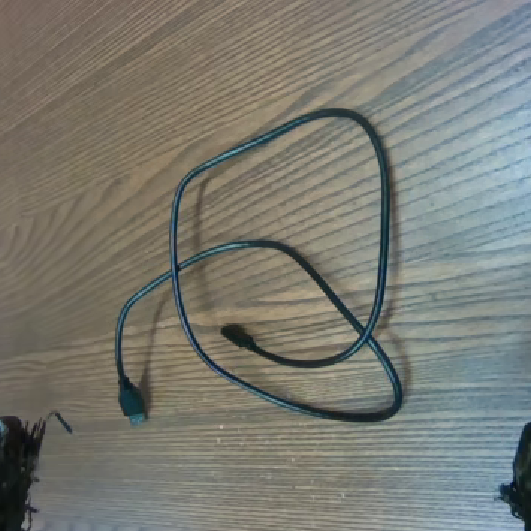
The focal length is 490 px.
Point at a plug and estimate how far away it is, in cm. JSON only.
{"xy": [130, 398], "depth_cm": 37.7}
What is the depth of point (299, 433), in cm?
32.0
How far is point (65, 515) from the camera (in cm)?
45.3
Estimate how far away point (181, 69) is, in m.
0.35
